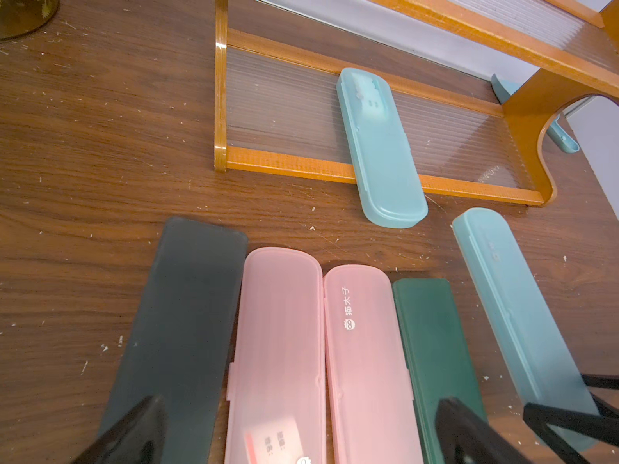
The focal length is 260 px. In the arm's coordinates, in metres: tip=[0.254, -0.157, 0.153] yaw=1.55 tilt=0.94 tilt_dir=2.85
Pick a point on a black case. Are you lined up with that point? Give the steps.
Black case: pixel (175, 358)
Spot straight below the gripper: (254, 390)
Offset right in the picture ~ -0.058 m
Offset up in the picture ~ 0.020 m
Picture right, in the arm's axes = (cos(yaw), sin(yaw)) = (cos(1.55), sin(1.55)) = (0.021, 1.000)
Picture up, in the arm's axes = (-sin(yaw), cos(yaw)) = (-1.000, 0.021)
Move = offset right * picture right + offset up * picture up = -0.058 * (0.021, 1.000) + 0.020 * (-1.000, 0.021) = (-0.021, -0.058) m
Goal = tip + move = (0.254, -0.157) + (-0.021, -0.058) = (0.233, -0.215) m
Length of the move = sqrt((-0.021)**2 + (-0.058)**2) = 0.062 m
Lined up (within 0.02 m)? 0.062 >= 0.02, so no
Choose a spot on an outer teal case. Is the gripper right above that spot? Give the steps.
Outer teal case: pixel (547, 379)
Spot straight below the gripper: (254, 390)
Offset right in the picture ~ 0.246 m
Offset up in the picture ~ 0.007 m
Picture right, in the arm's axes = (cos(yaw), sin(yaw)) = (cos(1.55), sin(1.55)) = (0.021, 1.000)
Picture up, in the arm's axes = (-sin(yaw), cos(yaw)) = (-1.000, 0.021)
Move = offset right * picture right + offset up * picture up = 0.246 * (0.021, 1.000) + 0.007 * (-1.000, 0.021) = (-0.002, 0.246) m
Goal = tip + move = (0.254, -0.157) + (-0.002, 0.246) = (0.252, 0.089) m
Length of the move = sqrt((-0.002)**2 + 0.246**2) = 0.246 m
Lined up (within 0.02 m)? 0.246 >= 0.02, so no
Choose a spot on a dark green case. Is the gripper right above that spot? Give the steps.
Dark green case: pixel (438, 358)
Spot straight below the gripper: (254, 390)
Offset right in the picture ~ 0.172 m
Offset up in the picture ~ 0.025 m
Picture right, in the arm's axes = (cos(yaw), sin(yaw)) = (cos(1.55), sin(1.55)) = (0.021, 1.000)
Picture up, in the arm's axes = (-sin(yaw), cos(yaw)) = (-1.000, 0.021)
Move = offset right * picture right + offset up * picture up = 0.172 * (0.021, 1.000) + 0.025 * (-1.000, 0.021) = (-0.021, 0.173) m
Goal = tip + move = (0.254, -0.157) + (-0.021, 0.173) = (0.233, 0.016) m
Length of the move = sqrt((-0.021)**2 + 0.173**2) = 0.174 m
Lined up (within 0.02 m)? 0.174 >= 0.02, so no
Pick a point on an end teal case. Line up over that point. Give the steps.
End teal case: pixel (391, 192)
Spot straight below the gripper: (254, 390)
Offset right in the picture ~ 0.129 m
Offset up in the picture ~ 0.182 m
Picture right, in the arm's axes = (cos(yaw), sin(yaw)) = (cos(1.55), sin(1.55)) = (0.021, 1.000)
Picture up, in the arm's axes = (-sin(yaw), cos(yaw)) = (-1.000, 0.021)
Move = offset right * picture right + offset up * picture up = 0.129 * (0.021, 1.000) + 0.182 * (-1.000, 0.021) = (-0.179, 0.133) m
Goal = tip + move = (0.254, -0.157) + (-0.179, 0.133) = (0.075, -0.024) m
Length of the move = sqrt((-0.179)**2 + 0.133**2) = 0.223 m
Lined up before moving (within 0.02 m)? 0.223 >= 0.02, so no
